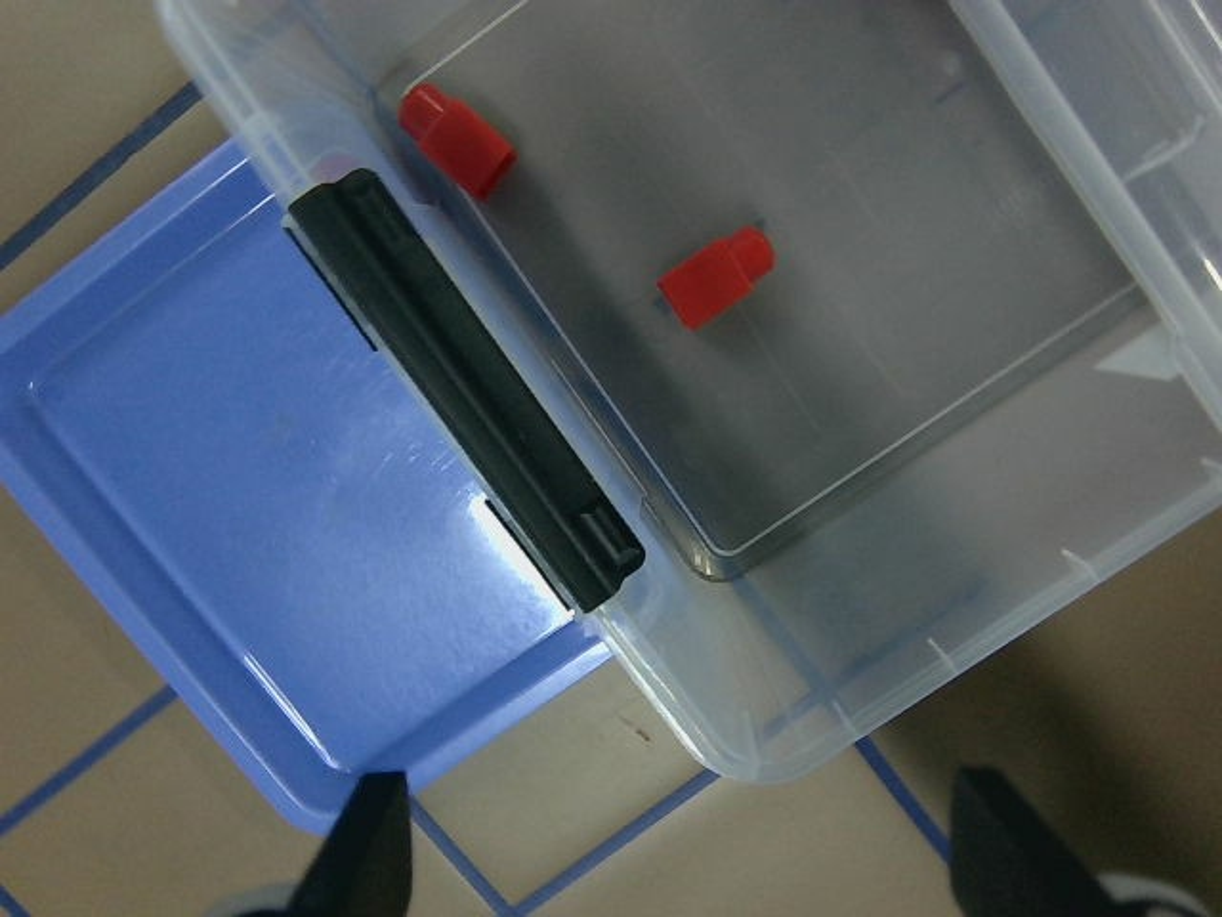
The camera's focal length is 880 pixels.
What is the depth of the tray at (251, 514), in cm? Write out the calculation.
Physical size ≈ 33.6 cm
Opposite edges: (78, 258), (449, 765)
Size in the image = √((449 − 78)² + (765 − 258)²) = 628 px
Distance from the camera = focal length × physical size / size in the image = 880 × 33.6 / 628 = 47.1 cm
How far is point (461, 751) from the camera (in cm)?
50.4
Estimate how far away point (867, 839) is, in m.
0.537
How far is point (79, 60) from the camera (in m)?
0.459
